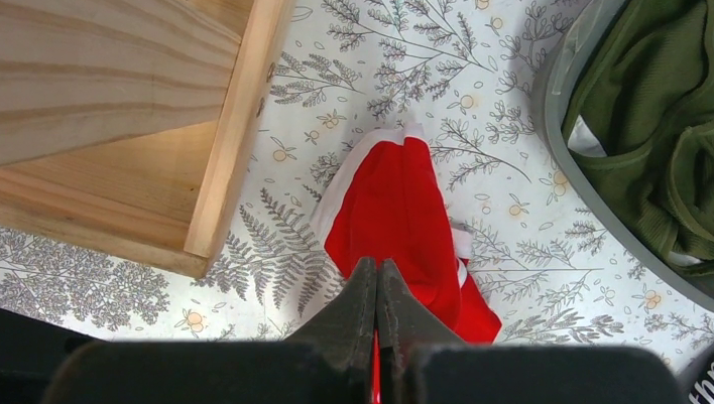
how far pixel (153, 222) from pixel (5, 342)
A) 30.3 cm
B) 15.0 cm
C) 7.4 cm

B) 15.0 cm

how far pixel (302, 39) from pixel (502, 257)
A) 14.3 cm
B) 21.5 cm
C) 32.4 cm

B) 21.5 cm

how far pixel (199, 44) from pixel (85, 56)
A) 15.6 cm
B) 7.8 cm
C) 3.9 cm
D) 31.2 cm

B) 7.8 cm

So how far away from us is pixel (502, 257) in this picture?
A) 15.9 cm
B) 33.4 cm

B) 33.4 cm

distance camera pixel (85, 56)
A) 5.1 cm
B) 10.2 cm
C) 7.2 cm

B) 10.2 cm

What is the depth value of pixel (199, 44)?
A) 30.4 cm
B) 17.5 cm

B) 17.5 cm

